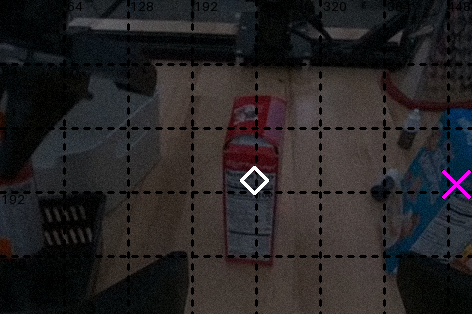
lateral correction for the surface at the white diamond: 1.5 cm left
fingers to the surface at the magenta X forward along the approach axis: 13.9 cm
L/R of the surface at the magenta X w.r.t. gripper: right
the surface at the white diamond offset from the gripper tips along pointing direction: 15.7 cm
